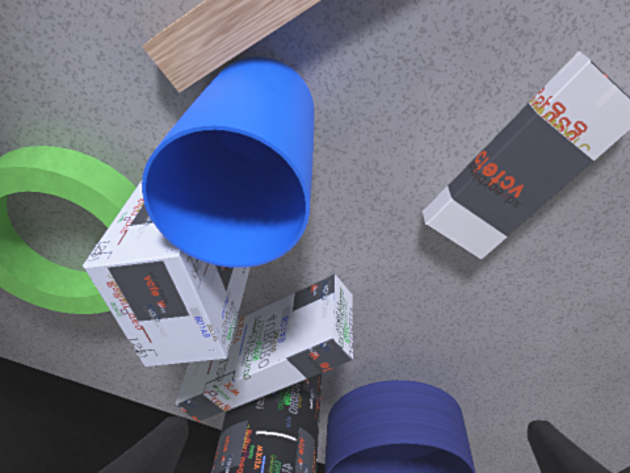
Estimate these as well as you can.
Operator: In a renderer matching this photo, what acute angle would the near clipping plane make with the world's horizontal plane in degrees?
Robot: 36 deg.
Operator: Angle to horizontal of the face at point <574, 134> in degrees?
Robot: 0 deg.
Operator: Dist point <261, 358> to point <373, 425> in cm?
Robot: 11.3 centimeters.
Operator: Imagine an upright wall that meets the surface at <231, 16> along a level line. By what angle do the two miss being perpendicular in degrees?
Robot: 0 deg.
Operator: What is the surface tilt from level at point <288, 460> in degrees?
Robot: 90 deg.
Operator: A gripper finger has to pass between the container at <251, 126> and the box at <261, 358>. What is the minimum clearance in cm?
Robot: 8.8 centimeters.
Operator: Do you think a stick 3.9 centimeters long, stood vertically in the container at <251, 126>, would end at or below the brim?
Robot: Yes.
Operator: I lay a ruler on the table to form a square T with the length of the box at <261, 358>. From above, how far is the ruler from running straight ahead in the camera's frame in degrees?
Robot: 34 deg.
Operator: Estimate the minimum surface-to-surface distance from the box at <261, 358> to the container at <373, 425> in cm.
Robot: 8.8 centimeters.
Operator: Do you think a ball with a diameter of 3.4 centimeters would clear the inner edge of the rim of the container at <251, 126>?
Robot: Yes.
